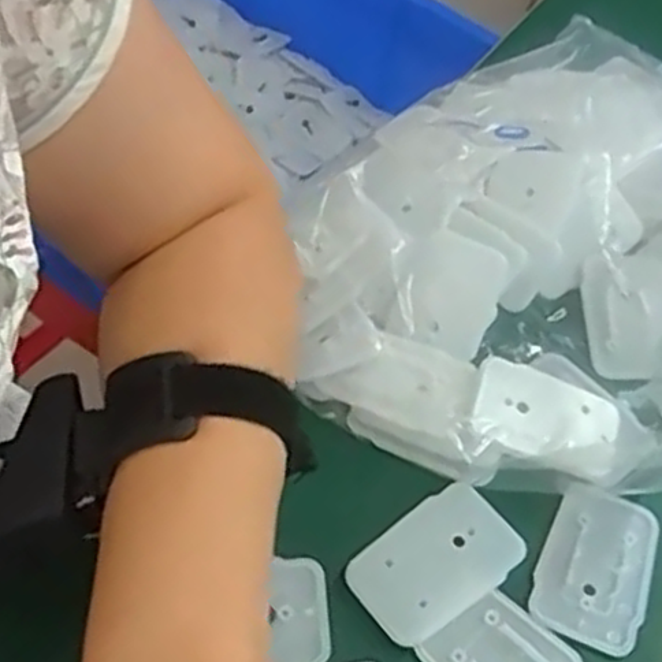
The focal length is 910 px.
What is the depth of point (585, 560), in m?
0.371
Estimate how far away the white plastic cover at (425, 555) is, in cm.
36.7
